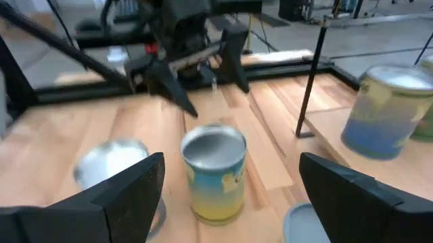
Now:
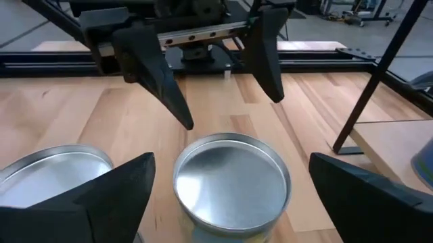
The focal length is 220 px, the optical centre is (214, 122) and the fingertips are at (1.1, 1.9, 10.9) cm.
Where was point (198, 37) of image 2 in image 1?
[191, 62]
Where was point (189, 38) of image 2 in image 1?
[185, 63]
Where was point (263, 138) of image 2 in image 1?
[244, 132]
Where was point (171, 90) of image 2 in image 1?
[182, 98]
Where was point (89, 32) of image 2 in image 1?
[131, 71]
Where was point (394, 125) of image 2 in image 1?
[336, 112]
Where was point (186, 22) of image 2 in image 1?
[183, 54]
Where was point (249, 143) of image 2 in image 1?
[225, 129]
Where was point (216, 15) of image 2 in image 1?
[200, 46]
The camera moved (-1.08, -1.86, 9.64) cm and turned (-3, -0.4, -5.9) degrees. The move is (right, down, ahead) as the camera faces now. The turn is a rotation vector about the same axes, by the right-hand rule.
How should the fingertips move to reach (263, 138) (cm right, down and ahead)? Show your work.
Same point in image 1: (244, 132)
Lens distortion: small
Without the rotation = (244, 132) rotated by (3, 0.4, 5.9) degrees = (245, 124)
Parallax in x = 245 - 263 = -18 px
Pixels from centre = 245 - 214 = 31 px
Depth = (focal length * move right - pixels from centre * move ahead) / parallax = (220 * (-1.08) - 31 * 9.64) / (-18) = (-237.6 - 298.84) / (-18) = -536.44 / (-18) = 29.8 cm
Right of the camera = (x - centre x) * depth / focal length = (263 - 214) * 29.8 / 220 = 6.6 cm
Down from the camera = (y - centre y) * depth / focal length = (138 - 122) * 29.8 / 220 = 2.2 cm
From the fingertips = (right, down, depth) - fingertips = (6.6, 2.2, 29.8) - (1.1, 1.9, 10.9) = (5.5, 0.3, 18.9) cm
Between the fingers? no
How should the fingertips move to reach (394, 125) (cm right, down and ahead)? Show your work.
Same point in image 1: (336, 112)
Lens distortion: small
Without the rotation = (336, 112) rotated by (3, 0.4, 5.9) degrees = (339, 113)
Parallax in x = 339 - 394 = -55 px
Pixels from centre = 339 - 214 = 125 px
Depth = (focal length * move right - pixels from centre * move ahead) / parallax = (220 * (-1.08) - 125 * 9.64) / (-55) = (-237.6 - 1205) / (-55) = -1442.6 / (-55) = 26.2 cm
Right of the camera ≈ 21.7 cm
Down from the camera ≈ 0.3 cm
From the fingertips = (right, down, depth) - fingertips = (21.7, 0.3, 26.2) - (1.1, 1.9, 10.9) = (20.6, -1.6, 15.3) cm
Between the fingers? no
